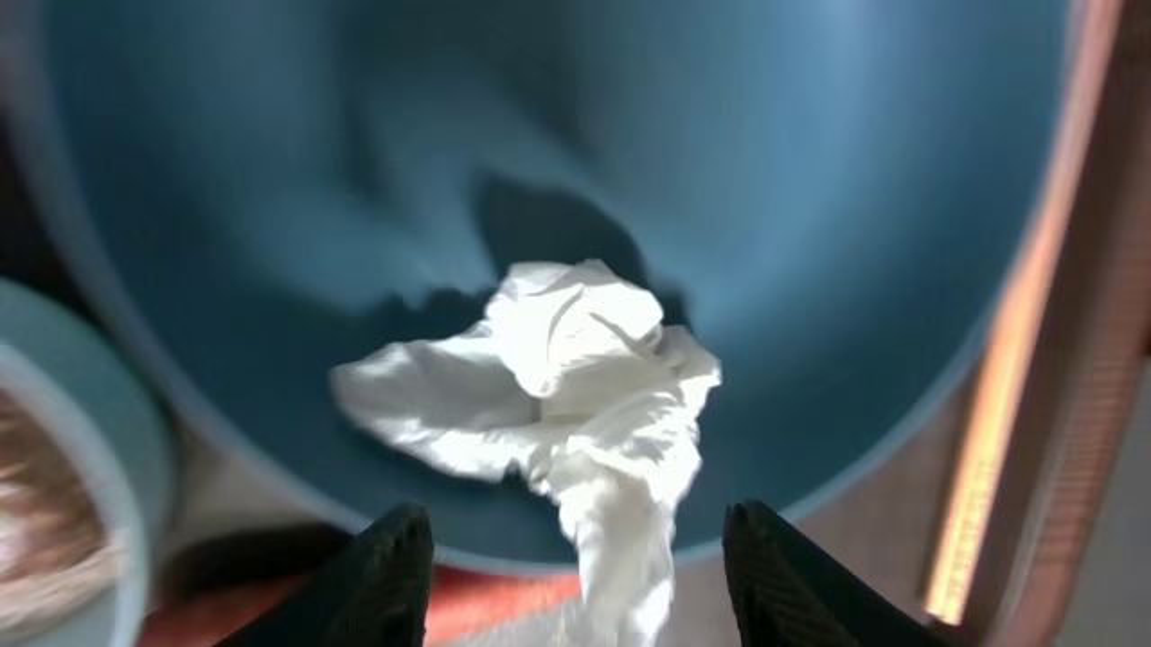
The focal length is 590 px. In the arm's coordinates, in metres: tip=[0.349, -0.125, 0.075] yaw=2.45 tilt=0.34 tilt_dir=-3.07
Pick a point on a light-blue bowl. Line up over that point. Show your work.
Light-blue bowl: pixel (65, 376)
Where the gripper would land: (531, 432)
Offset right in the picture ≈ -0.088 m
Offset up in the picture ≈ 0.020 m
Picture right, in the arm's axes = (cos(yaw), sin(yaw)) = (cos(2.45), sin(2.45)) = (-0.770, 0.638)
Picture up, in the arm's axes = (-sin(yaw), cos(yaw)) = (-0.638, -0.770)
Move = offset right × picture right + offset up × picture up = -0.088 × (-0.770, 0.638) + 0.020 × (-0.638, -0.770) = (0.055, -0.072) m
Target = tip + move = (0.349, -0.125) + (0.055, -0.072) = (0.404, -0.197) m
Length of the move = √(0.055² + (-0.072)²) = 0.091 m
Already lined up (within 0.02 m)? 0.091 ≥ 0.02, so no
